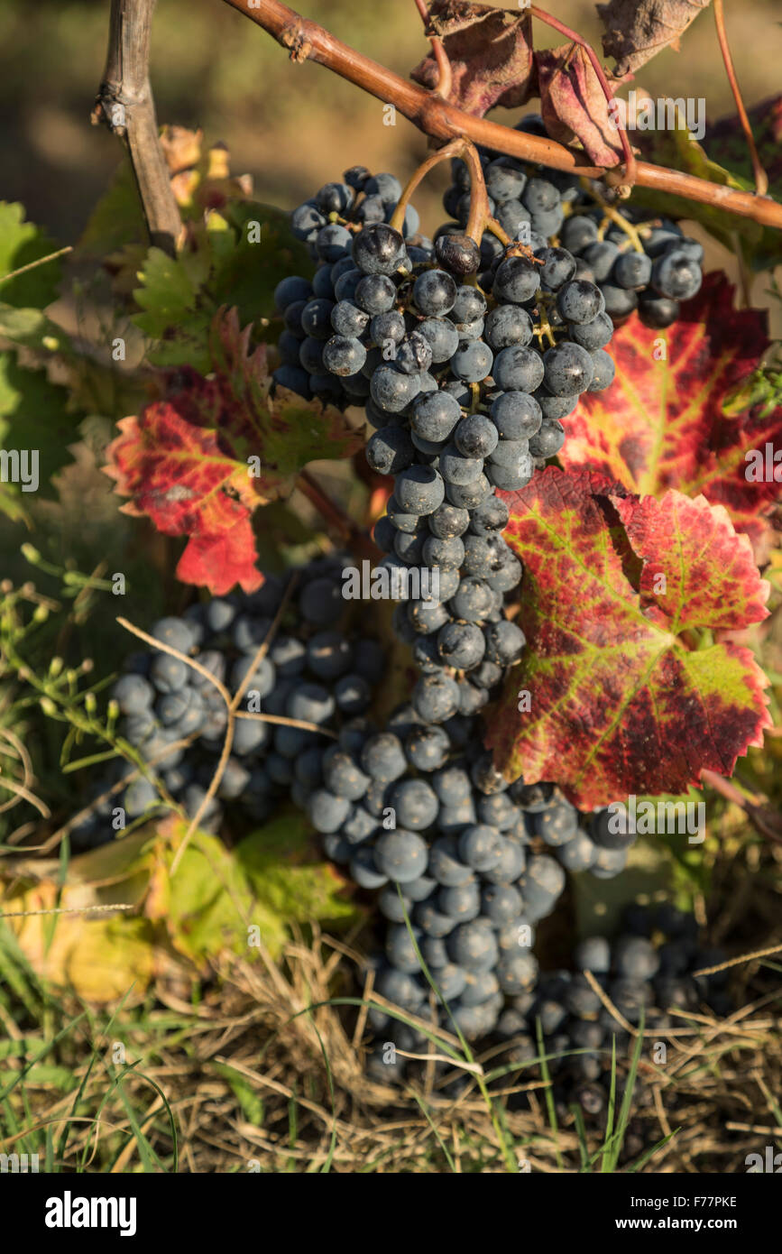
Which is closer: the bunch of grapes seen at column 444, row 402, the red vine leaf seen at column 627, row 642? The bunch of grapes
How far is it from the red vine leaf seen at column 627, row 642 over to the grape stem seen at column 475, row 187 in centimeters? 16.5 centimetres
I'd like to know the width of the bunch of grapes seen at column 444, row 402. (Unit: centimeters) 10.9 centimetres
open gripper how much for the red vine leaf seen at column 627, row 642 in centimeters? 10.8 centimetres
Before I go further, how long is the bunch of grapes seen at column 444, row 402 in centimeters? 17.2 centimetres
